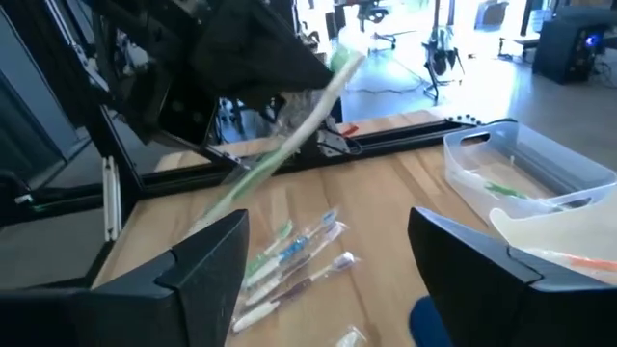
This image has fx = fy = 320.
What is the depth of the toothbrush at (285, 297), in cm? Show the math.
Physical size ≈ 17.8 cm
Edges: (232, 330), (353, 256)
Size in the image = √((353 − 232)² + (330 − 256)²) = 142 px
Depth = focal length × physical size ÷ size in the image = 320 × 17.8 ÷ 142 = 40.1 cm
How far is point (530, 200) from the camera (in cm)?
37.5
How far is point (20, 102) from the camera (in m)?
2.493
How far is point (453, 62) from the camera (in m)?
3.127
